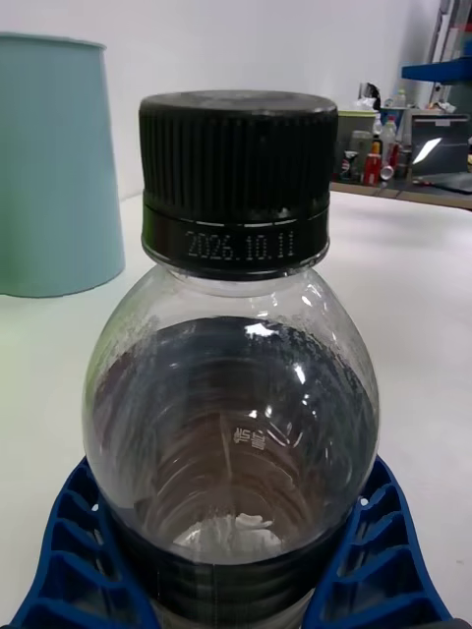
Depth to the point at [383, 401], please. Answer: 0.3 m.
Depth to the point at [374, 137], please. Answer: 1.6 m.
Depth to the point at [417, 101], please. Answer: 2.8 m.
Depth to the point at [27, 179], please. Answer: 0.3 m.
Depth to the point at [414, 40], please. Answer: 2.6 m.
Depth to the point at [119, 126], please. Answer: 0.7 m.
